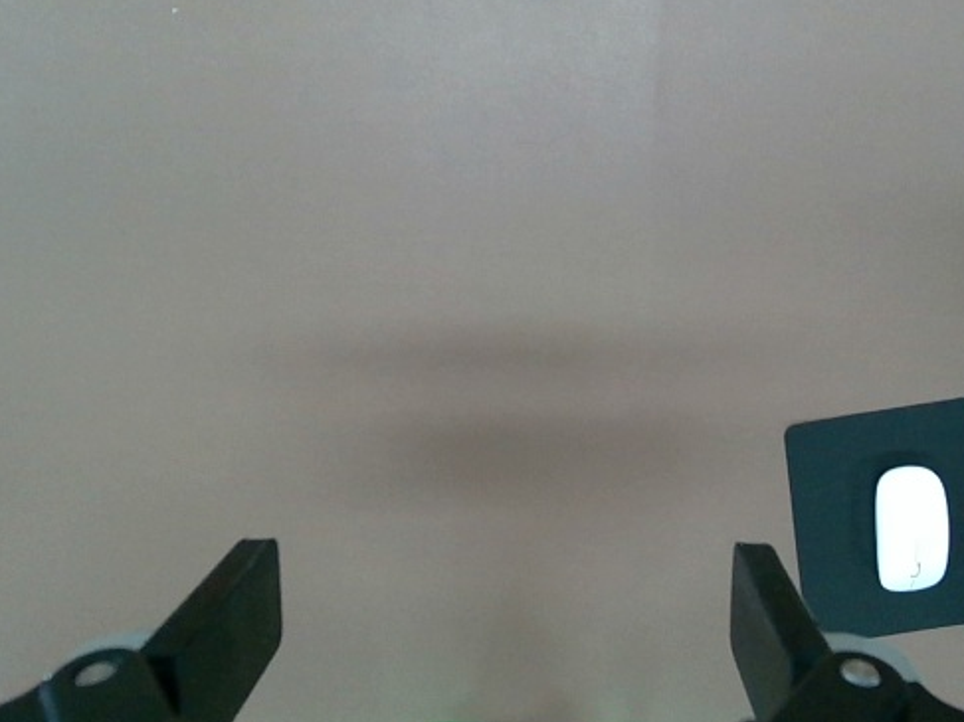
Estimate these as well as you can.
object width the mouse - 0.061 m
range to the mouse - 0.631 m
